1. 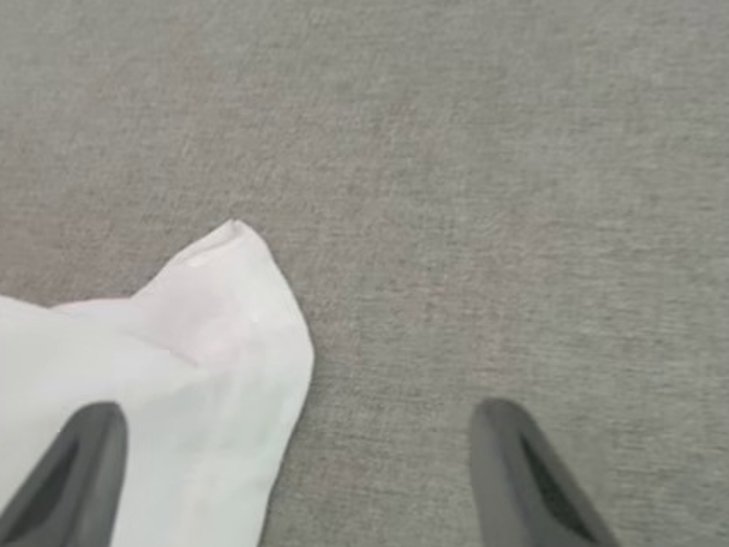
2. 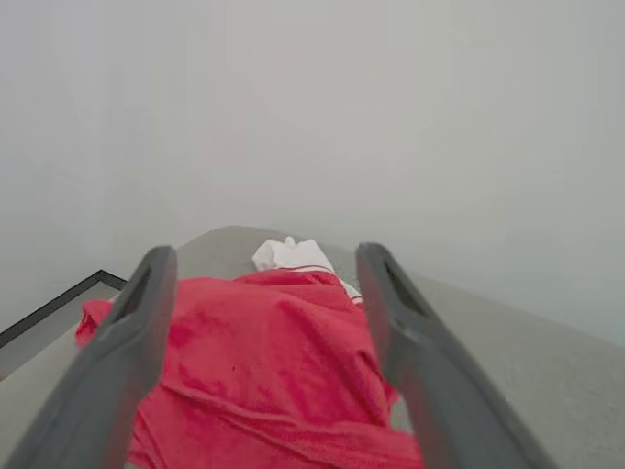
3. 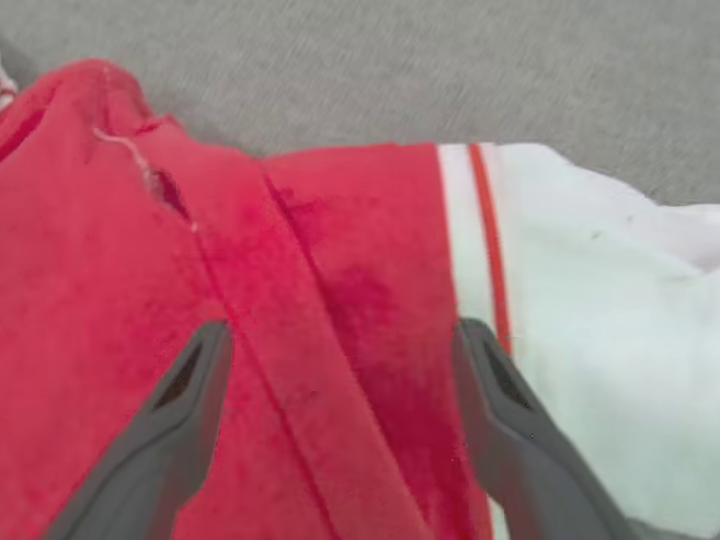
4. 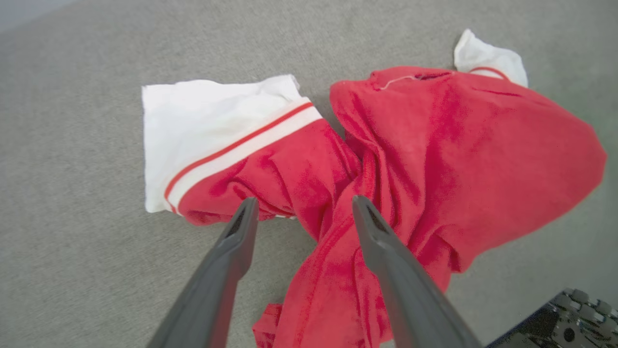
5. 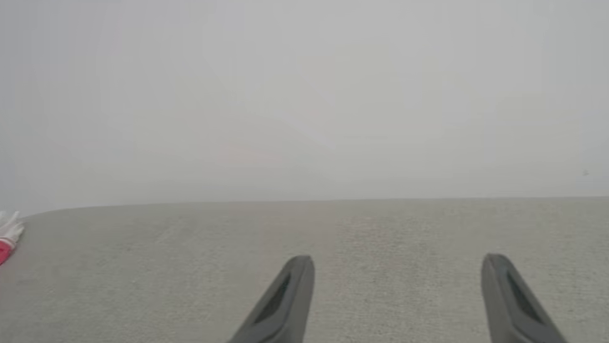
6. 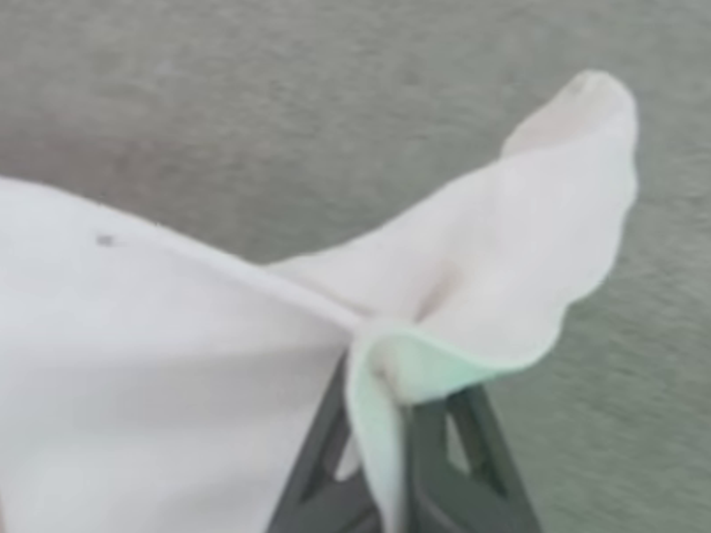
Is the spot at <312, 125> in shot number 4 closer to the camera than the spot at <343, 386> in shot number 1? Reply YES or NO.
YES
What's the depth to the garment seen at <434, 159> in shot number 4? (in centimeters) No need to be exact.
approximately 14 cm
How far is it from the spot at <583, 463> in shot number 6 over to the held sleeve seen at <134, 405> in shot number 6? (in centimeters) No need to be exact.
approximately 9 cm
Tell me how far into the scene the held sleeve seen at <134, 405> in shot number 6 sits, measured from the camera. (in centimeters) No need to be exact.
approximately 12 cm
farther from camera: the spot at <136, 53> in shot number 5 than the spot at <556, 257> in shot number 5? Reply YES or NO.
YES
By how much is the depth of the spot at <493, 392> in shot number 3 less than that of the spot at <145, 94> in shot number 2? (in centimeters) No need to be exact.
55 cm
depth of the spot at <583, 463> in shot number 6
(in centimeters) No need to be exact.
approximately 17 cm
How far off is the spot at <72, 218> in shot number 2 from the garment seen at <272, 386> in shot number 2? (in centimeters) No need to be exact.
approximately 66 cm
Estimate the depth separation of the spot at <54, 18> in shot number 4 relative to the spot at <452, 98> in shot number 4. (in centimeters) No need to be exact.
approximately 8 cm
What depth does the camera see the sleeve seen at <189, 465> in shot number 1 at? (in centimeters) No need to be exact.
approximately 17 cm
